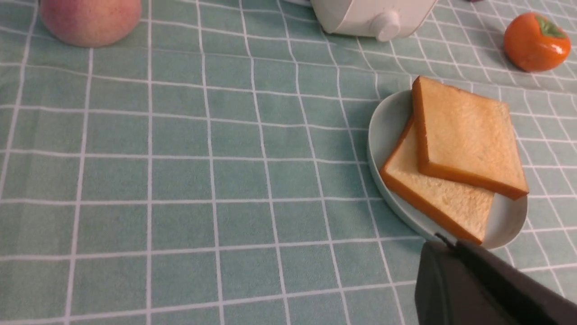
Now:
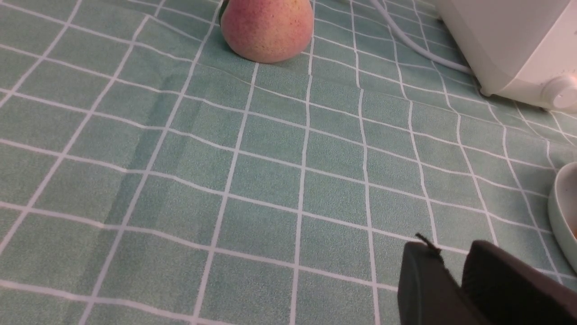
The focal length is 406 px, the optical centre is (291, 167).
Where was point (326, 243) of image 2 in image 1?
[174, 224]
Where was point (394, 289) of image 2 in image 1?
[233, 247]
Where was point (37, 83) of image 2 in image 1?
out of view
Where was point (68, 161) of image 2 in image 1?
out of view
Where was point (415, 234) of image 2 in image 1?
[253, 195]
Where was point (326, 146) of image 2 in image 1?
[171, 127]
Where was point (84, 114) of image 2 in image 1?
out of view
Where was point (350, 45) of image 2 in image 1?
out of view
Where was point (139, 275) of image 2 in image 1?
[13, 296]
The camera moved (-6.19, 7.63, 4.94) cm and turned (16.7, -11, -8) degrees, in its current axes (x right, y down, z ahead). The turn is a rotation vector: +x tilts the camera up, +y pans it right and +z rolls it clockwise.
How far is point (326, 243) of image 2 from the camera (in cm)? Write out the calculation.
Same point in image 1: (174, 224)
Lens distortion: small
Without the rotation = (174, 224) rotated by (-16.7, 11, 8) degrees = (234, 336)
Parallax in y = 336 - 243 = 93 px
Pixels from centre = 336 - 167 = 169 px
Depth = (focal length * move down - pixels from centre * move ahead) / parallax = (406 * 7.63 - 169 * 4.94) / 93 = (3097.78 - 834.86) / 93 = 2262.92 / 93 = 24.3 cm
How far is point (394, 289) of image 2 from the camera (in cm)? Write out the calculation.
Same point in image 1: (233, 247)
Lens distortion: small
Without the rotation = (233, 247) rotated by (-16.7, 11, 8) degrees = (289, 375)
Parallax in x = 289 - 394 = -105 px
Pixels from centre = 289 - 291 = -2 px
Depth = (focal length * move right - pixels from centre * move ahead) / parallax = (406 * (-6.19) - (-2) * 4.94) / (-105) = (-2513.14 - (-9.88)) / (-105) = -2503.26 / (-105) = 23.8 cm
